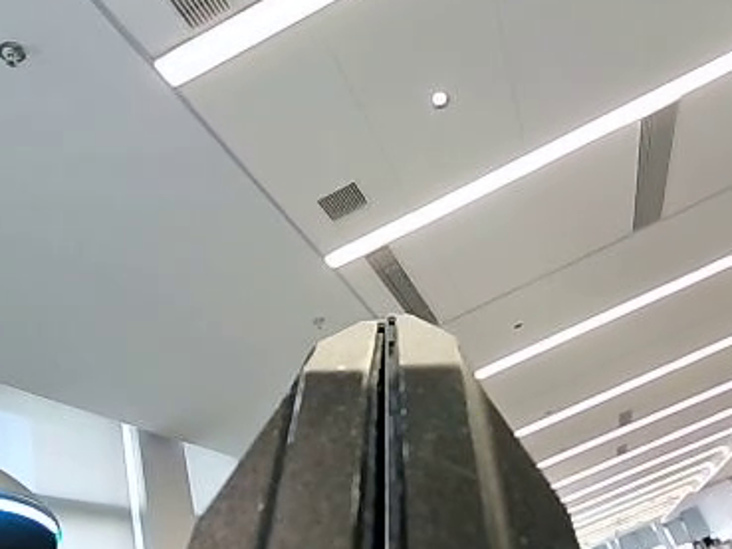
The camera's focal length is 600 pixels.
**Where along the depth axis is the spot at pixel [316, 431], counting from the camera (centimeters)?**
From where the picture was taken, the spot at pixel [316, 431] is about 6.7cm away.

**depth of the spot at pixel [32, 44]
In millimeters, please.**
The spot at pixel [32, 44] is at a depth of 1611mm.

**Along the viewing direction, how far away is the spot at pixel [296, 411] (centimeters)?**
The spot at pixel [296, 411] sits 7.1cm from the camera.

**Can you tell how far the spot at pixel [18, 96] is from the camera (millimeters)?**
Along the camera's viewing axis, the spot at pixel [18, 96] is 1709mm out.

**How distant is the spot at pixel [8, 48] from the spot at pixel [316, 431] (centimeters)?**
Between the spot at pixel [316, 431] and the spot at pixel [8, 48], the distance is 188.9cm.

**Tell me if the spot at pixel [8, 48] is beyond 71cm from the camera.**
yes

